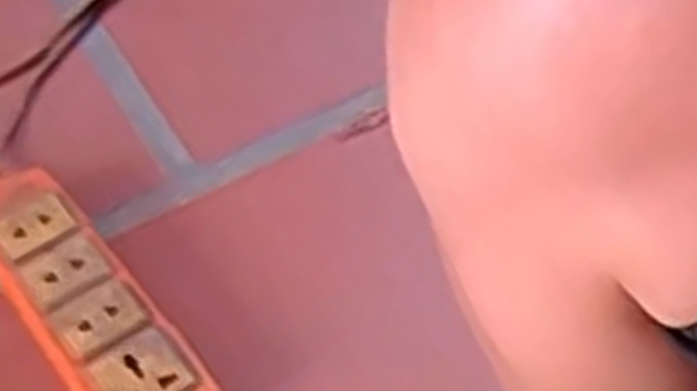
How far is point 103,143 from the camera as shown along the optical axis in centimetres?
85.2

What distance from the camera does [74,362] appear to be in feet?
2.33

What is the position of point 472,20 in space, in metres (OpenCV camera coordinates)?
(0.025, -0.035, 0.289)

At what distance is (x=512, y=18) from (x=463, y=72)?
0.065ft

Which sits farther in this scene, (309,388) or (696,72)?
(309,388)

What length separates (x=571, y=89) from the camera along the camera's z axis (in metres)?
0.28

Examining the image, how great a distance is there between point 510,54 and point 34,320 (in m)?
0.51

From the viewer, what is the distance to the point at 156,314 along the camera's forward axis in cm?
72.8

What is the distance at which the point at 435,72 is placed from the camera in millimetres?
308

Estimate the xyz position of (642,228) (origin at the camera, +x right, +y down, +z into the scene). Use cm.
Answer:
(6.2, 0.7, 29.9)

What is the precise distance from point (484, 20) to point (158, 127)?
1.939 feet

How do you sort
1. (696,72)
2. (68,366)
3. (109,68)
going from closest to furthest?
(696,72), (68,366), (109,68)

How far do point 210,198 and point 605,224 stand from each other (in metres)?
0.55

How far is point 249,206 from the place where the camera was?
32.51 inches

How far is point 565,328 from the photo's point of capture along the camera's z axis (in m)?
0.34

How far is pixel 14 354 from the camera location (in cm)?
76.6

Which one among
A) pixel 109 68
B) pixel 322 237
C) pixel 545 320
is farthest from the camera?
pixel 109 68

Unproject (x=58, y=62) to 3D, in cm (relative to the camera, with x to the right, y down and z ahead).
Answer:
(-18.5, -8.5, 89.8)

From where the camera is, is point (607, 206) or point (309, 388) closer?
point (607, 206)

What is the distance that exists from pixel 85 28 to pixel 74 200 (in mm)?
150

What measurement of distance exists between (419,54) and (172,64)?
59.5 centimetres

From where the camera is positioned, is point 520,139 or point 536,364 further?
point 536,364

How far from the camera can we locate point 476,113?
0.975 feet
